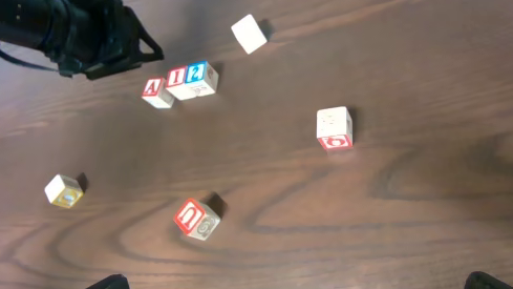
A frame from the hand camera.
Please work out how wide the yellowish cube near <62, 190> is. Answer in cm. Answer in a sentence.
The yellowish cube near <62, 190> is approximately 4.3 centimetres in width.
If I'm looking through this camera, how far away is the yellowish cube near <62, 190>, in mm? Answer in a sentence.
The distance between the lens and the yellowish cube near <62, 190> is 451 millimetres.
